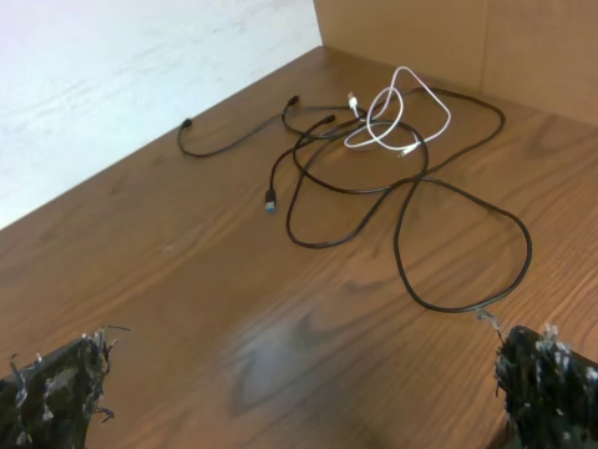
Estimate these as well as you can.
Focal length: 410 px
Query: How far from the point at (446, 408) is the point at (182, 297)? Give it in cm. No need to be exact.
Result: 32 centimeters
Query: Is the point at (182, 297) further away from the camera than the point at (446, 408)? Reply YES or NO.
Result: YES
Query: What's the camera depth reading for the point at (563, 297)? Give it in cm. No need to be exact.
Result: 40 centimeters
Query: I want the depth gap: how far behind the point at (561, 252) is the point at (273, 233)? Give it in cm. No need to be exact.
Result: 11 centimeters
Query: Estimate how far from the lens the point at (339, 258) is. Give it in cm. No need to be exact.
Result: 49 centimeters
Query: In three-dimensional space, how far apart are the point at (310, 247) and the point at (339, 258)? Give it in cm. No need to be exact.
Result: 4 centimeters
